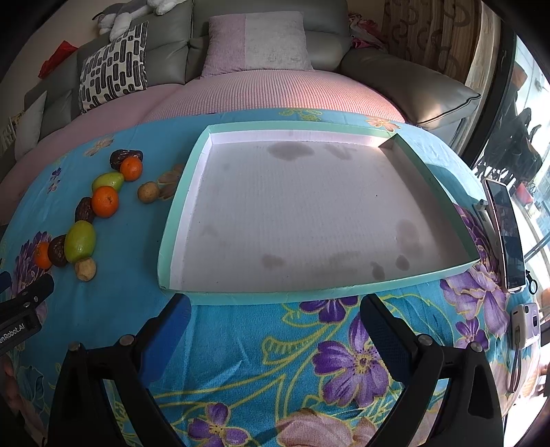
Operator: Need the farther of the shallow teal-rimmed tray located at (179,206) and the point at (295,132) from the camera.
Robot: Between the shallow teal-rimmed tray located at (179,206) and the point at (295,132), the more distant from the lens is the point at (295,132).
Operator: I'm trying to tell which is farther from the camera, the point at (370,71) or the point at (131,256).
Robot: Between the point at (370,71) and the point at (131,256), the one lying at greater depth is the point at (370,71).
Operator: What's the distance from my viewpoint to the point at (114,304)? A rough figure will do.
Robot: From the lens, the point at (114,304) is about 142 mm away.
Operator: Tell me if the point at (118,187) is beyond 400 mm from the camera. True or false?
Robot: false
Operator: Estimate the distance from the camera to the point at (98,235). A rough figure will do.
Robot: The point at (98,235) is at a depth of 185 mm.
